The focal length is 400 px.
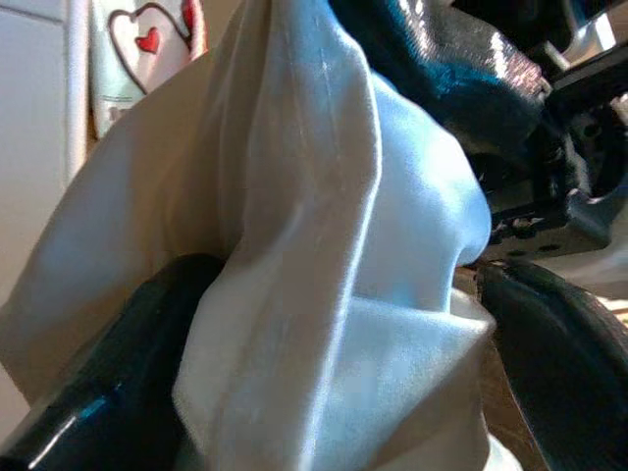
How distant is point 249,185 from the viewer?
76 millimetres

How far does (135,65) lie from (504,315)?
0.390m

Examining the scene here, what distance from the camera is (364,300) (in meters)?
0.067

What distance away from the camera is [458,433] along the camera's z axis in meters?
0.075

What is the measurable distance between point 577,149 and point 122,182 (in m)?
0.114

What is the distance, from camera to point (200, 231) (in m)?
0.091

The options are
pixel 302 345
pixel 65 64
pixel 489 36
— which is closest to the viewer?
pixel 302 345

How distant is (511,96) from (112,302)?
0.099 meters

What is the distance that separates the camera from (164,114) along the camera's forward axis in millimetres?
94

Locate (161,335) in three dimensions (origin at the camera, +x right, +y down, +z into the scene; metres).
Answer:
(-0.026, 0.017, 0.065)

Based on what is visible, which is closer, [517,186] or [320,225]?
[320,225]

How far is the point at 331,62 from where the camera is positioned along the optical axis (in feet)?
0.204

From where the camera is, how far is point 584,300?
7.3 centimetres

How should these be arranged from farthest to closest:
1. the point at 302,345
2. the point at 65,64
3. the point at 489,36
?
the point at 65,64 → the point at 489,36 → the point at 302,345

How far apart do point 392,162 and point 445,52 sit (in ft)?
0.087

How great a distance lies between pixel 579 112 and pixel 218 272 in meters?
0.097

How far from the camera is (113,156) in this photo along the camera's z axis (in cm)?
9.3

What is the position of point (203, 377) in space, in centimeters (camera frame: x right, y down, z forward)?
(-1.8, 2.2, 6.2)

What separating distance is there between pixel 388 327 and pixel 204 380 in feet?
0.102

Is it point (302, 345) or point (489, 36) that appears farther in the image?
point (489, 36)

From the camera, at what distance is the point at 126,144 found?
9.4 cm

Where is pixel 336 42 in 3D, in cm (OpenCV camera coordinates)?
(0.3, -3.0, 6.2)

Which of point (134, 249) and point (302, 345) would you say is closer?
point (302, 345)
